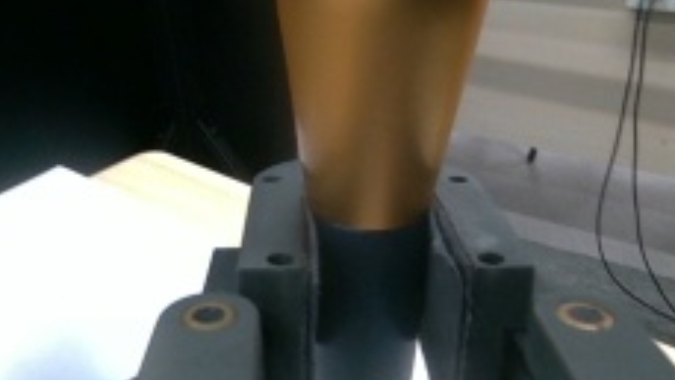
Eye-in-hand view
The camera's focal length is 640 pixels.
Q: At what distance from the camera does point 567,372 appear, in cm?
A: 6.2 cm.
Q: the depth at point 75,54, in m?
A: 1.364 m from the camera.
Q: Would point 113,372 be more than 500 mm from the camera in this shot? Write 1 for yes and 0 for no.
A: 0
